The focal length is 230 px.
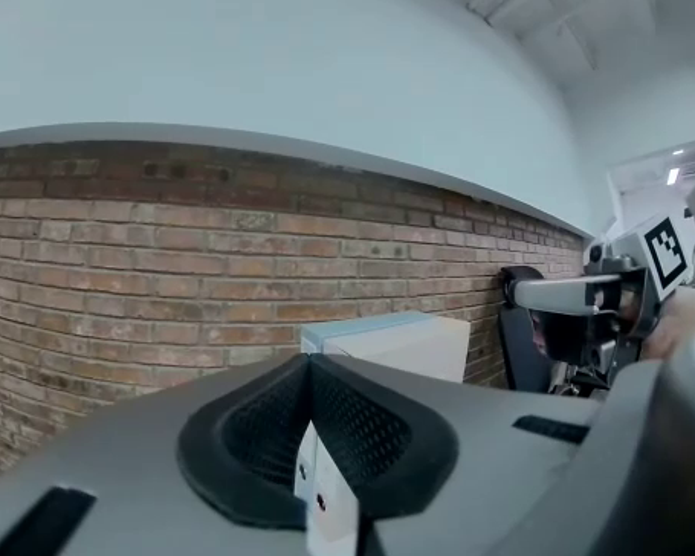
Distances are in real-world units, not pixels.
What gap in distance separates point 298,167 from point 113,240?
0.528 m

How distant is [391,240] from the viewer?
73.0 centimetres

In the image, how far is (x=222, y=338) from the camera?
523 millimetres

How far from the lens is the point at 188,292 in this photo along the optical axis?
18.90 inches

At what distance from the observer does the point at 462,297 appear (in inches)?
35.31

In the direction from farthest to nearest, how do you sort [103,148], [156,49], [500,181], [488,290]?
[488,290] → [500,181] → [103,148] → [156,49]

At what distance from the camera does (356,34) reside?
0.481 meters

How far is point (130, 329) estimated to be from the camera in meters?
0.417

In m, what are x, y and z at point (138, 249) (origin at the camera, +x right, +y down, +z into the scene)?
(-0.497, -0.052, 0.415)

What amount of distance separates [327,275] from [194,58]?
650 mm

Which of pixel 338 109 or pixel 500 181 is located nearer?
pixel 338 109

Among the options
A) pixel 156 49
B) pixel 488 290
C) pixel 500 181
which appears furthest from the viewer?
pixel 488 290

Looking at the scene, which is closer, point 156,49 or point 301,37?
point 156,49

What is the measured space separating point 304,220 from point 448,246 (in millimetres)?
558

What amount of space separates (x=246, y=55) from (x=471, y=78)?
0.930m

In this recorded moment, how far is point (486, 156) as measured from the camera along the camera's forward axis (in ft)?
2.448

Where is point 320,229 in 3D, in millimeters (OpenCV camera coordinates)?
(-74, -132, 621)

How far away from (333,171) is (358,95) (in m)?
0.225

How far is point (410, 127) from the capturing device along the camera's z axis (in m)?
0.572

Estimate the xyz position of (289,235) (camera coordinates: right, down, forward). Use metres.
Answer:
(-0.152, -0.109, 0.584)

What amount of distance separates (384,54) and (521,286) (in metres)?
0.997

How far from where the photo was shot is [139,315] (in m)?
0.427

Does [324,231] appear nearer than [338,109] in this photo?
No
